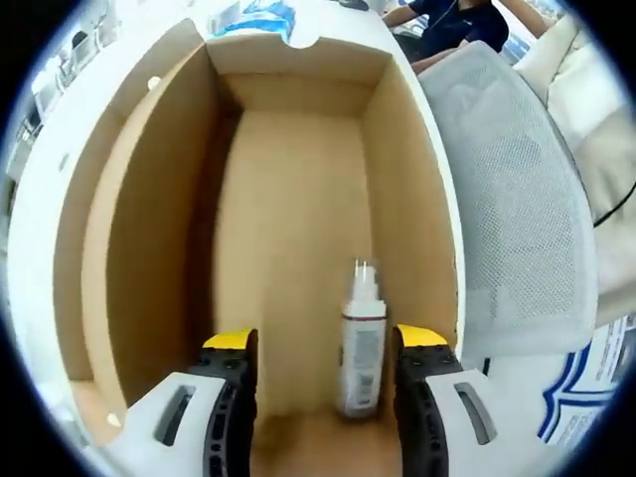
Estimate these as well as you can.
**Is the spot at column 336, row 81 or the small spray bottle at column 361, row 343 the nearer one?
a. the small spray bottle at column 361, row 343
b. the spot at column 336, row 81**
a

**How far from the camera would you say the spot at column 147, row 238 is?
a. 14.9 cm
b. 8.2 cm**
b

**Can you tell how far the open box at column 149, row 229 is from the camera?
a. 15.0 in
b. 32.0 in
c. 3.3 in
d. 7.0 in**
c

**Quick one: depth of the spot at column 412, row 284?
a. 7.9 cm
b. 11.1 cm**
b

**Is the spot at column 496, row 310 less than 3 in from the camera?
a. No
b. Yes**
a

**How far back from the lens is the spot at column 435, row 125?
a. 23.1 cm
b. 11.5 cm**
a

